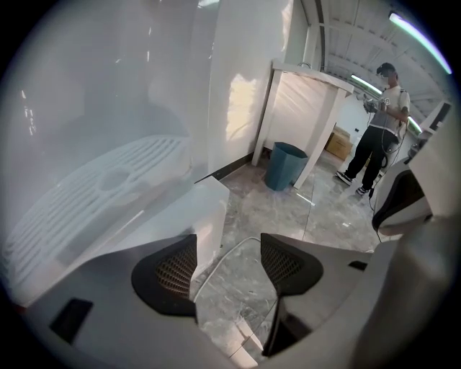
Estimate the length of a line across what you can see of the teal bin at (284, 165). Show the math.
True span ≈ 21.6 cm
Opposite edges: (268, 162), (300, 173)
Span in the image = √((300 - 268)² + (173 - 162)²) = 34 px
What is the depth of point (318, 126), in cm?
52.9
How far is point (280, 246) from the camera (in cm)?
6.4
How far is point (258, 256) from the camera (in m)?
0.408
